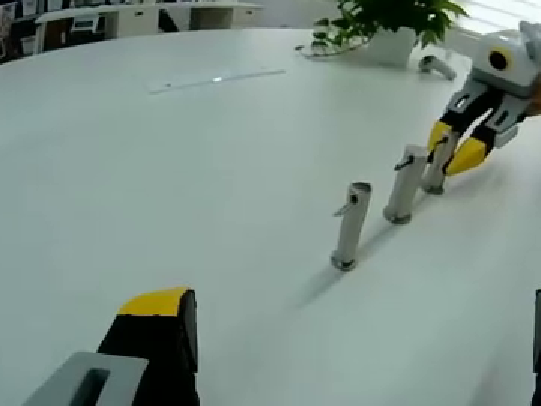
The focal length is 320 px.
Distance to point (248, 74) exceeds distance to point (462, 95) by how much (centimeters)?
28.5

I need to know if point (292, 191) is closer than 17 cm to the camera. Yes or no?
no

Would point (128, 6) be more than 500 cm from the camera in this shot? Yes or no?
no

